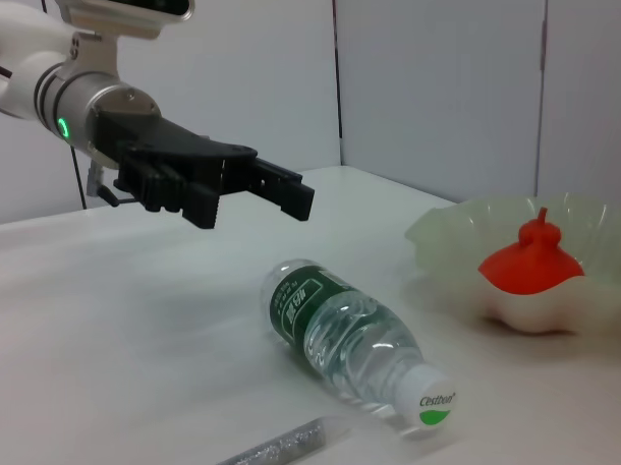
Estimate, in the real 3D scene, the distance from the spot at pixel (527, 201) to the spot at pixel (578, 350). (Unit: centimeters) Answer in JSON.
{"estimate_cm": 18.3}
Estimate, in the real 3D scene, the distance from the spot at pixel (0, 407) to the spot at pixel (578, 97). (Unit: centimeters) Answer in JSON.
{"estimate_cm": 54.5}
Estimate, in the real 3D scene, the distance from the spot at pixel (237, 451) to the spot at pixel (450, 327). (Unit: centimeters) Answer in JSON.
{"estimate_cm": 19.8}
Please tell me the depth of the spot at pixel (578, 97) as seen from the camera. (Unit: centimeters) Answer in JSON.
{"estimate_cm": 58.5}
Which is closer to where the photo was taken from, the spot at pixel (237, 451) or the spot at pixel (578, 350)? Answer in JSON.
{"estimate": "spot at pixel (237, 451)"}
